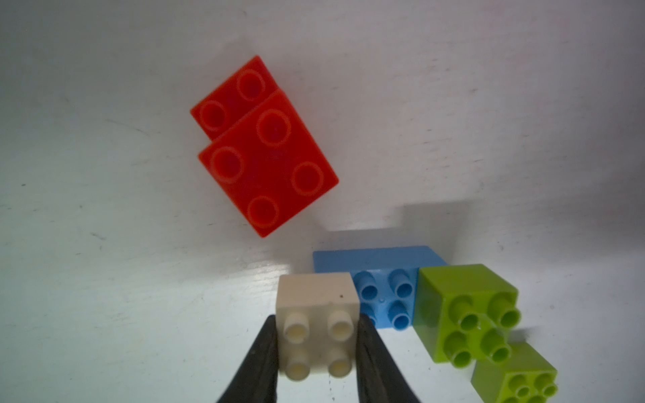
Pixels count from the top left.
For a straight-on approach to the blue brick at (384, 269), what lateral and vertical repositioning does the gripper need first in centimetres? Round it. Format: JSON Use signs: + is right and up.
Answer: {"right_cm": 3, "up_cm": 2}
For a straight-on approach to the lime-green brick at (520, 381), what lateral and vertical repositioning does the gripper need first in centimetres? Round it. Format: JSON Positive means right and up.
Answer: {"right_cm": 10, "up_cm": -4}
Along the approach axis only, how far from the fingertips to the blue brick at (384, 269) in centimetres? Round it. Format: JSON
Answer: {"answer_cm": 1}
